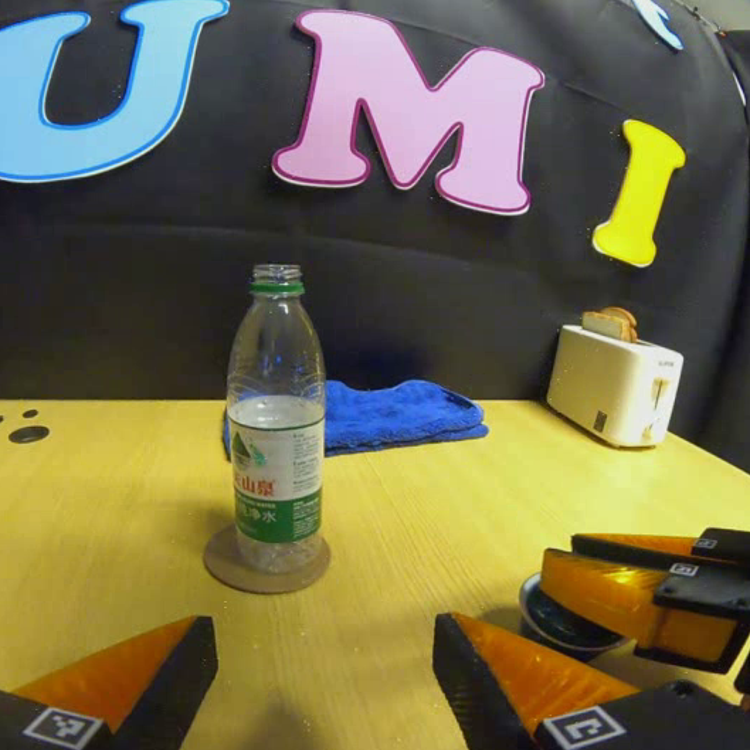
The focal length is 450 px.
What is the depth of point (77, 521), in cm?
37.4
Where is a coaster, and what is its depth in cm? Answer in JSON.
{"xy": [234, 573], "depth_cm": 32.2}
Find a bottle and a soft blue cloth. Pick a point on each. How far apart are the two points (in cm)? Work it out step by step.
Bottle: pixel (272, 377), depth ≈ 26.1 cm
Soft blue cloth: pixel (410, 413), depth ≈ 61.3 cm
Gap across the image ≈ 15.7 cm
Depth gap = 61.3 − 26.1 = 35.2 cm
Distance = √(gap across the image² + depth gap²) = √(15.7² + 35.2²) = 38.5 cm
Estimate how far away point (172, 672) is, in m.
0.100
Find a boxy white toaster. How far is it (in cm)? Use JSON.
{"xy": [613, 389], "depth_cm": 54.7}
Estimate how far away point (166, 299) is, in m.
0.576
